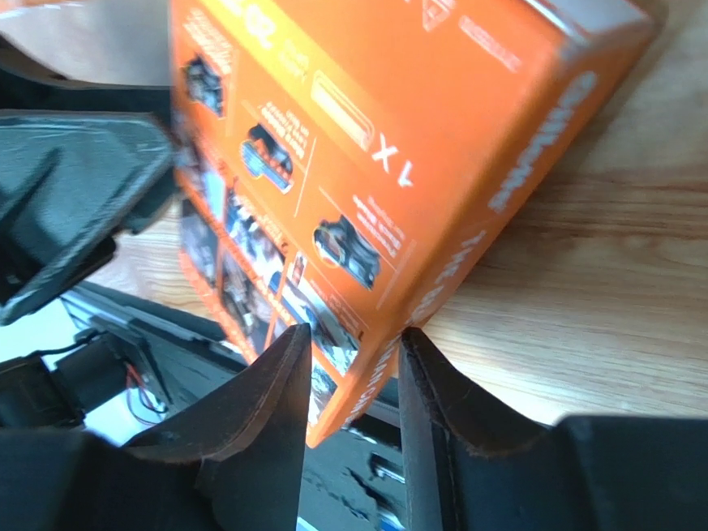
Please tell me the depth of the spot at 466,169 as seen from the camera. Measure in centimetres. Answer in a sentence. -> The spot at 466,169 sits 8.5 centimetres from the camera.
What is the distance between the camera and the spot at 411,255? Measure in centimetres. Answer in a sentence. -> The spot at 411,255 appears at a camera distance of 10.4 centimetres.
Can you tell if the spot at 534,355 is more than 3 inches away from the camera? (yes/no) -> yes
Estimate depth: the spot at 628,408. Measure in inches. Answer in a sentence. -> The distance between the lens and the spot at 628,408 is 4.8 inches.
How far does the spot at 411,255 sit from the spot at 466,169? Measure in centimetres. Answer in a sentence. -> The vector from the spot at 466,169 to the spot at 411,255 has a length of 2.4 centimetres.
